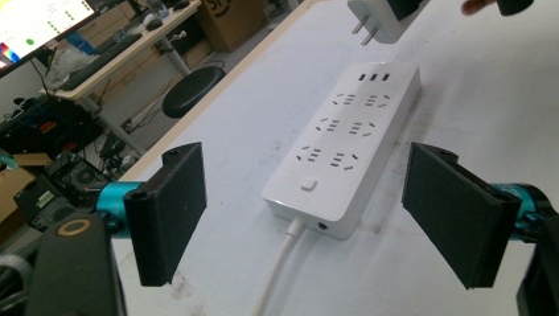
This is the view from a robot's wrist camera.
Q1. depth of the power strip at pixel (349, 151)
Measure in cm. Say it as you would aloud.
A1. twenty-seven centimetres

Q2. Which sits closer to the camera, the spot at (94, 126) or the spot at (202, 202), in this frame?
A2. the spot at (202, 202)

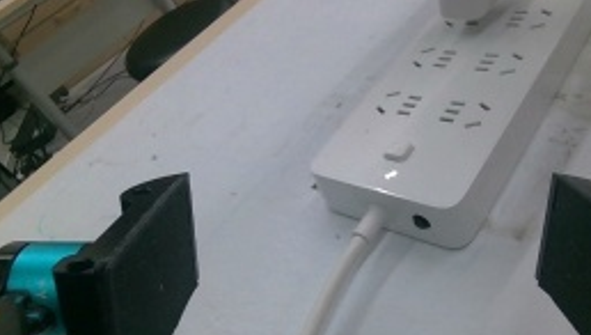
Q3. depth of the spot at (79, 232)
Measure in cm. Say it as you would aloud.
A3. thirty-six centimetres

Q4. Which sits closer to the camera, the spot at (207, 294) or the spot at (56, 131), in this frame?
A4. the spot at (207, 294)

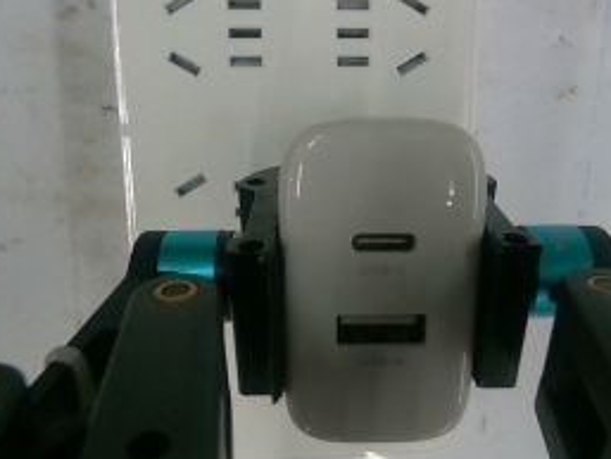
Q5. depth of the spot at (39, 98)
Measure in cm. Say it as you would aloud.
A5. fifteen centimetres

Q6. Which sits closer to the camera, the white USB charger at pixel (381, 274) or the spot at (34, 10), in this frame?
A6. the white USB charger at pixel (381, 274)

